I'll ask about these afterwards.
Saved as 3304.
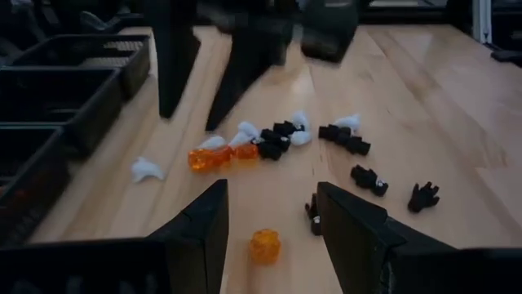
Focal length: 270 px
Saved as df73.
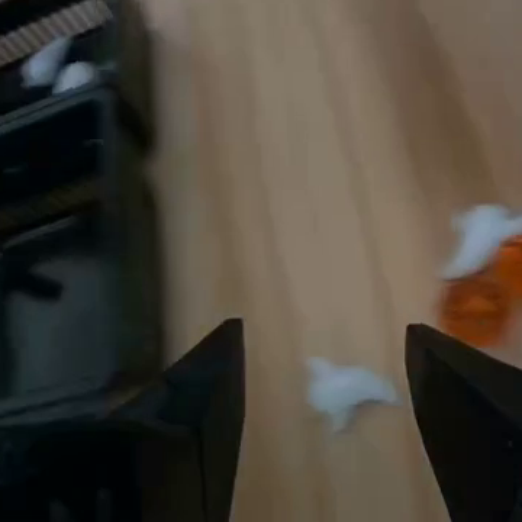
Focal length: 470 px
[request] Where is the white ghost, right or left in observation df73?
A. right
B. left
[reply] A. right
